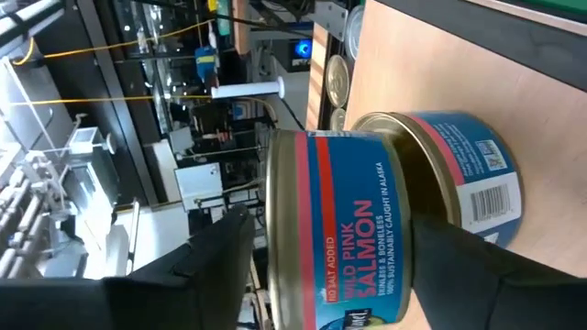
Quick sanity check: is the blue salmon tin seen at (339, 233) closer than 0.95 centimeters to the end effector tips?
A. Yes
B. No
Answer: B
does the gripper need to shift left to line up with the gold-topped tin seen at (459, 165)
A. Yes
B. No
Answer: B
